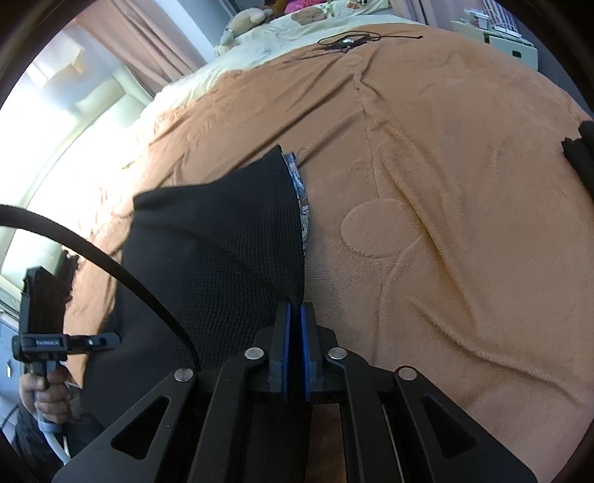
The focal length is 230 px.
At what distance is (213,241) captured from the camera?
0.577 feet

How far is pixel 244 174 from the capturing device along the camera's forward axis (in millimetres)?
223

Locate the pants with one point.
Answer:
(208, 253)

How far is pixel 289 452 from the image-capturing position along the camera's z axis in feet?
0.306

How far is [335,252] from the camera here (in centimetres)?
15.8

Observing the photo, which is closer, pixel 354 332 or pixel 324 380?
pixel 324 380

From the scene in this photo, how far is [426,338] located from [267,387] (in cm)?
9.2

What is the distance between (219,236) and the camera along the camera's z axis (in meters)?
0.177

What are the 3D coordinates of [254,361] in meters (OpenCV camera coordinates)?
(-0.013, 0.036, 0.069)

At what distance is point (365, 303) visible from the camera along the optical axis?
0.436 ft

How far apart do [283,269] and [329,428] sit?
0.103 m

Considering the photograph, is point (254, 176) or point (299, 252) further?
point (254, 176)

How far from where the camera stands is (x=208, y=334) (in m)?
0.137

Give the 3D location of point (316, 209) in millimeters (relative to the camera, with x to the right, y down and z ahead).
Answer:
(17, -34, 181)

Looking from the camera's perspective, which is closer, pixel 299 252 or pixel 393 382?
pixel 393 382

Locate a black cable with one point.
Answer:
(349, 38)

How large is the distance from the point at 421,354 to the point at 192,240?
18.8cm

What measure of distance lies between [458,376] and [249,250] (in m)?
0.154

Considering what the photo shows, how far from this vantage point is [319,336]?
0.086m
